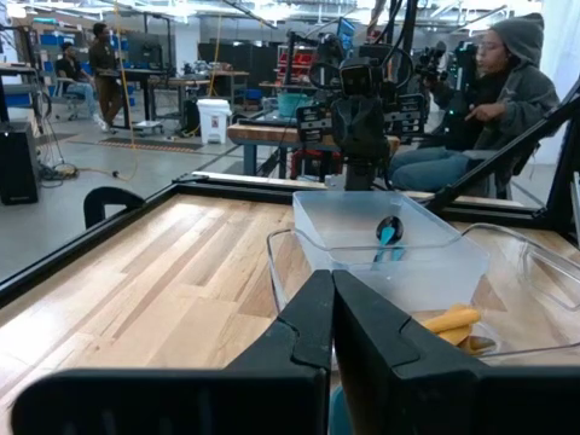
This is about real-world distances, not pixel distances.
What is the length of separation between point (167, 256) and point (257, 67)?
5014mm

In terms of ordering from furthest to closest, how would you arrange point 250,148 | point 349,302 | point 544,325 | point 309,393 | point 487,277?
point 250,148 → point 487,277 → point 544,325 → point 349,302 → point 309,393

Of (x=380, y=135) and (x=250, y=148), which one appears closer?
(x=380, y=135)

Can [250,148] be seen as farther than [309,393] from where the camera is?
Yes

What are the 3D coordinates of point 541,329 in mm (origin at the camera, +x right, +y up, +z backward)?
(276, -123, -419)

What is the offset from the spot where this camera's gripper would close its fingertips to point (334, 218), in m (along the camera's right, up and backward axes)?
(0.061, 0.019, -0.539)

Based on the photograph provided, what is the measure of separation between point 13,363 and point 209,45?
5415mm

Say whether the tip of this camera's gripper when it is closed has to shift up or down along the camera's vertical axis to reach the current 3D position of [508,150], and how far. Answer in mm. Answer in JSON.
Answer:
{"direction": "up", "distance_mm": 138}

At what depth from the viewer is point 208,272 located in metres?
0.509

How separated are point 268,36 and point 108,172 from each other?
2644mm

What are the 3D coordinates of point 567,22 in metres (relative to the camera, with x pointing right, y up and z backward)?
(3.236, 2.277, -4.467)

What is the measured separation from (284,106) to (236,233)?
1.643 metres

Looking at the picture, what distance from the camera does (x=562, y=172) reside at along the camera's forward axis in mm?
674

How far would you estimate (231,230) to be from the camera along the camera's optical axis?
0.646 metres

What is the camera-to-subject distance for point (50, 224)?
2.899m

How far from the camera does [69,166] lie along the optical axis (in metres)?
4.138

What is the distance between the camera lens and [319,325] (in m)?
0.072

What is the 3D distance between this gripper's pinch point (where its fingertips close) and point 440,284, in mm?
369

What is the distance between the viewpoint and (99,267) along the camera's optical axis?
19.89 inches

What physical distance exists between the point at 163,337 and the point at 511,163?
2.357ft

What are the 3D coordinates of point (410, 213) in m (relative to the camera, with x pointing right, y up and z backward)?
(0.189, 0.007, -0.611)

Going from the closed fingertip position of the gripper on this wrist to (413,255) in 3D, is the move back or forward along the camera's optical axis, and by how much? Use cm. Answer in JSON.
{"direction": "forward", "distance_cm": 32.1}

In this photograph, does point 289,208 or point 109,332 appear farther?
point 289,208

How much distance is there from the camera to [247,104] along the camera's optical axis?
531.4cm

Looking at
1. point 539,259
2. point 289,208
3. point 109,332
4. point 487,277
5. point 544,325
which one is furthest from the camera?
point 289,208

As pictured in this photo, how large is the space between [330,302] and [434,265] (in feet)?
1.227

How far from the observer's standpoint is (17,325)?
1.271 ft
